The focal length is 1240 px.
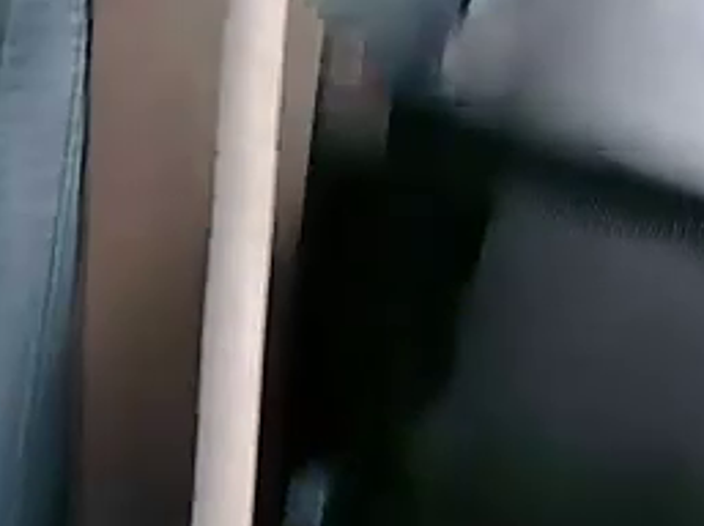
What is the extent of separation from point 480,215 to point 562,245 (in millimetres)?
58

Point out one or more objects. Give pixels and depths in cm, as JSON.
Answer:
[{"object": "chopstick", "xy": [245, 220], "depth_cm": 12.8}]

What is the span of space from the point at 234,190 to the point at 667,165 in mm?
665

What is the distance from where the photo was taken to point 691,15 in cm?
75.7

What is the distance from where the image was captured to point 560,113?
793mm

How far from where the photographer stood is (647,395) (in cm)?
77.5

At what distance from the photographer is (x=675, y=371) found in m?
0.763

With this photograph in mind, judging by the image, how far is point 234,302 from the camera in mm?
128

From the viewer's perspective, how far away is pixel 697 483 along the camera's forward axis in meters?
0.777

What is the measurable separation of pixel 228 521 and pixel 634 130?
675mm

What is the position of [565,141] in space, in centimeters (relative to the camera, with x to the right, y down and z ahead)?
(12.6, -7.1, 77.4)

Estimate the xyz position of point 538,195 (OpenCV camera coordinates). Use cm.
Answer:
(11.3, -4.0, 78.8)

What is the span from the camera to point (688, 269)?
2.443ft

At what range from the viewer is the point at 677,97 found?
0.760 metres
